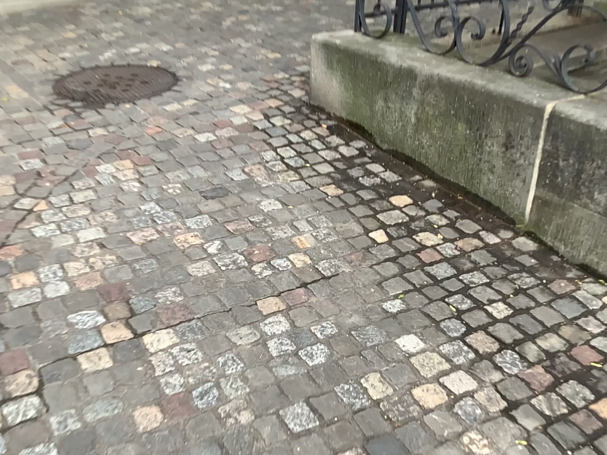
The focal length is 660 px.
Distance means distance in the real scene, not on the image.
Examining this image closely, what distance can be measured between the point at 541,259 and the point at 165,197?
160 cm

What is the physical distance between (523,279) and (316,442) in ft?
3.84

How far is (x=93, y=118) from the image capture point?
12.0 feet

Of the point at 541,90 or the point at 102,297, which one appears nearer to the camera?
the point at 102,297

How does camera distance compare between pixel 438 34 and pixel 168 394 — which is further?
pixel 438 34

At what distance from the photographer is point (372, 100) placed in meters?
3.43

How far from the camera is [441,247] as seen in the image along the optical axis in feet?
8.83

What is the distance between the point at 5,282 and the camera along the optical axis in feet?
7.61

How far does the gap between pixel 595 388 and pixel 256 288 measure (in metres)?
1.14

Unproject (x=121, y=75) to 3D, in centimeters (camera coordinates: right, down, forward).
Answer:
(-118, -99, 430)

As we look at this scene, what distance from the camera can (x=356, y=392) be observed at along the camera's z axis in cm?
195

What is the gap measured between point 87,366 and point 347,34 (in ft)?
8.00

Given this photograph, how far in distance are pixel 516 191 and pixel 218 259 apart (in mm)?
1267

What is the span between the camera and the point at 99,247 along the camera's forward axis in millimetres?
2552

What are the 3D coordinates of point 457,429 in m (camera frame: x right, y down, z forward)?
(0.43, 0.56, 1.85)

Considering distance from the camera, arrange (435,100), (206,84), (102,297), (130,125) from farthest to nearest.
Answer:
(206,84)
(130,125)
(435,100)
(102,297)

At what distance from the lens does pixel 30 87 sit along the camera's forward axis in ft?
13.3

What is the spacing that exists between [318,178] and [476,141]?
73 centimetres

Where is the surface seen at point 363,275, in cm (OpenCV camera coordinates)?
(22, 18, 249)

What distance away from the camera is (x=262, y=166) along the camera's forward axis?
3236mm

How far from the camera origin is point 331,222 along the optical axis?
9.24 ft

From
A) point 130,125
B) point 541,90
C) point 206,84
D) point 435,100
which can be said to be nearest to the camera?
point 541,90

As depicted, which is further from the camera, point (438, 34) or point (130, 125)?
point (438, 34)
